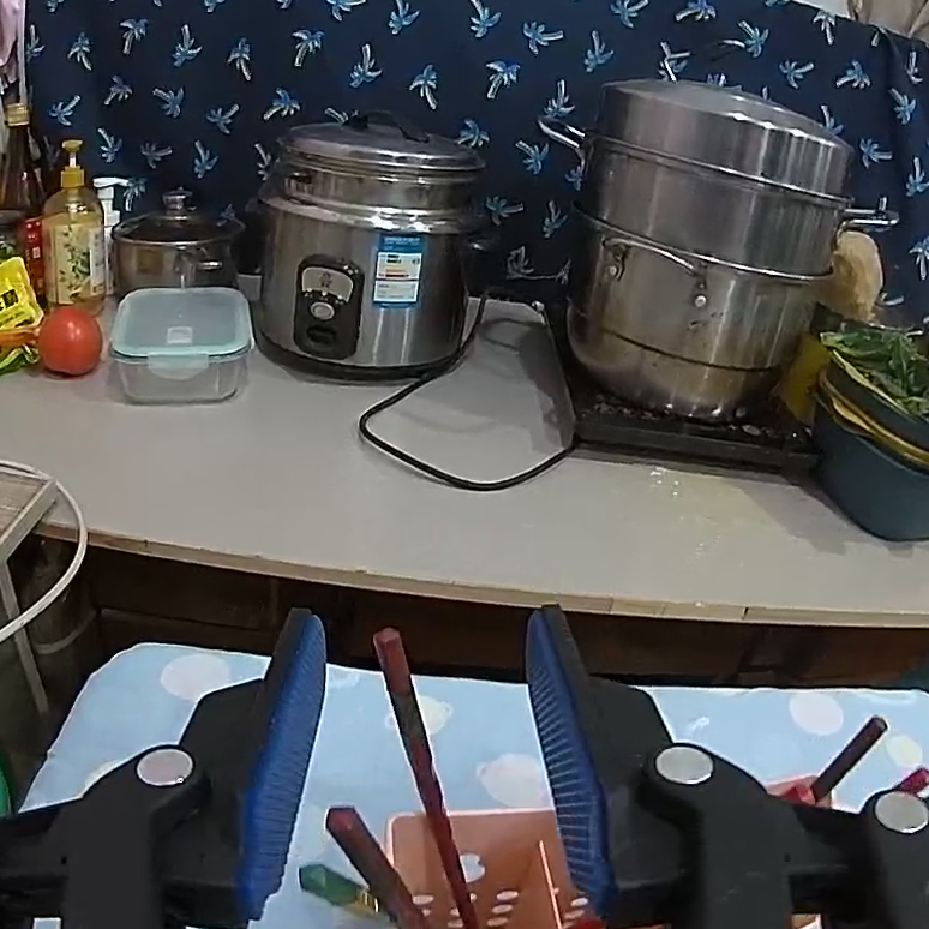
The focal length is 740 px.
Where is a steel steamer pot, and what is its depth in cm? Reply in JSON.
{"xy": [711, 256], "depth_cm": 62.5}
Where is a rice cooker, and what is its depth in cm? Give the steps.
Position in the image: (369, 256)
Edge pixels: (262, 244), (468, 261)
Size in pixels = sqrt((468 - 262)**2 + (261 - 244)**2) = 207 px
Real size ~ 22.1 cm
Distance = focal length * real size / size in pixels = 740 * 22.1 / 207 = 79.0 cm
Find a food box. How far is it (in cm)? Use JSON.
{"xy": [183, 346], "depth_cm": 68.8}
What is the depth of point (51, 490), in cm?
52.7
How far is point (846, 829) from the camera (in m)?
0.065
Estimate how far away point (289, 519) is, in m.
0.576
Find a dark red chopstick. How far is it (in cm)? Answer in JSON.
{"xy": [423, 772], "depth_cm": 23.3}
